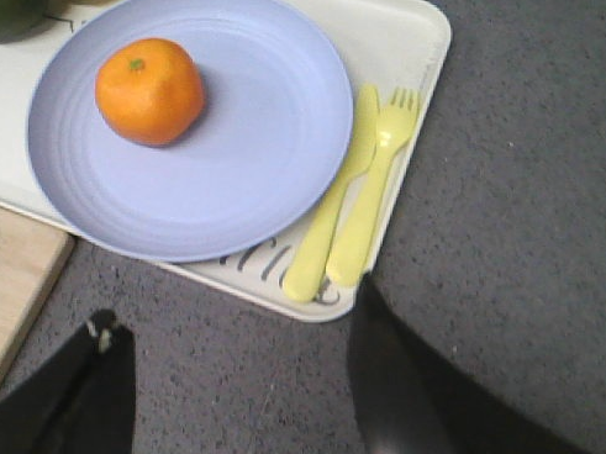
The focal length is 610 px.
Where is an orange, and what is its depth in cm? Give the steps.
Location: (148, 85)
Endpoints: (112, 128), (187, 53)
Size in pixels = √((187 - 112)² + (128 - 53)²) = 106 px
Physical size ≈ 7.1 cm
Depth = focal length · physical size / size in pixels = 610 · 7.1 / 106 = 40.9 cm
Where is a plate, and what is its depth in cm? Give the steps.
Location: (206, 196)
Endpoints: (34, 174), (345, 70)
Size in pixels = √((345 - 34)² + (174 - 70)²) = 328 px
Physical size ≈ 23.2 cm
Depth = focal length · physical size / size in pixels = 610 · 23.2 / 328 = 43.1 cm
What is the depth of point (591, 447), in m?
0.338
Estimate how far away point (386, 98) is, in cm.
44.6
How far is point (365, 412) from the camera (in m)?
0.105
